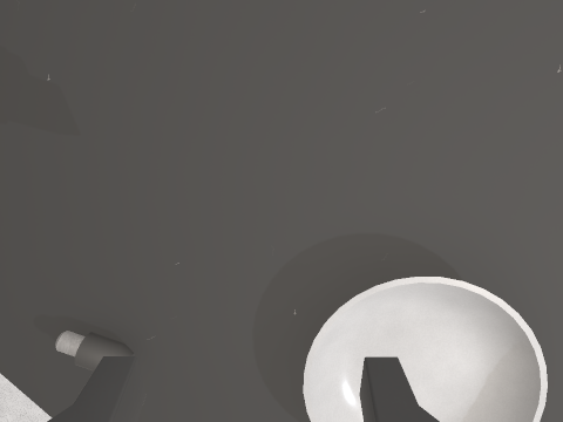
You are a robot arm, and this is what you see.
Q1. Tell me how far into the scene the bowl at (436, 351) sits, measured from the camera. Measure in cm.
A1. approx. 22.1cm

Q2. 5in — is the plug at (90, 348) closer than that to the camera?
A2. no

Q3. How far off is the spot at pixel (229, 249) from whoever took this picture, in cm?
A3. approx. 22.7cm

